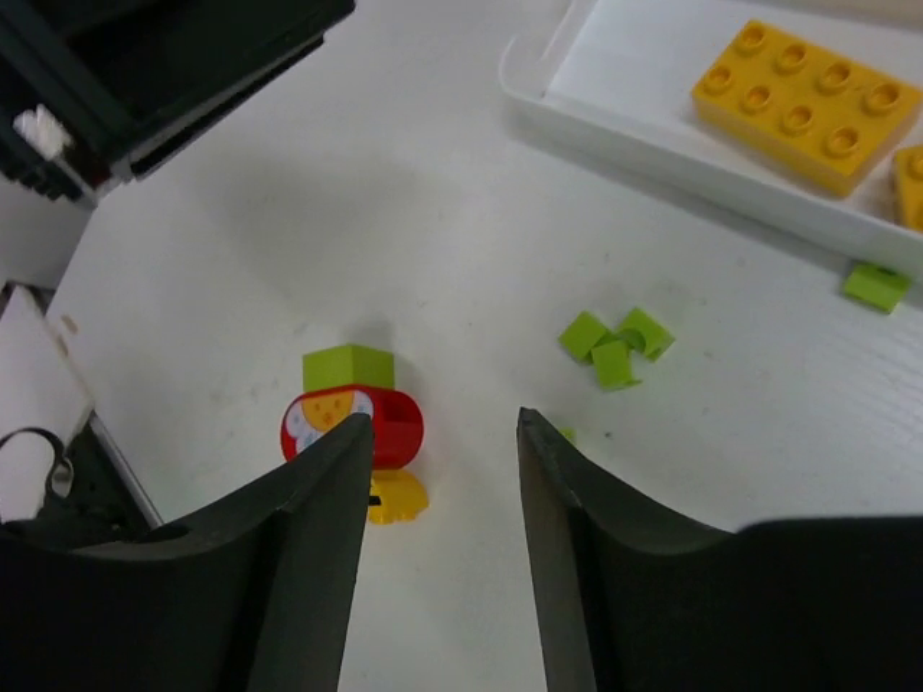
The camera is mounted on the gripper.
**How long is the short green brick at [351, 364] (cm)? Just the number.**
4.3

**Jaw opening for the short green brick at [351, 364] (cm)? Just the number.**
1.8

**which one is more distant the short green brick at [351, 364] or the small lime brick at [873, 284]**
short green brick

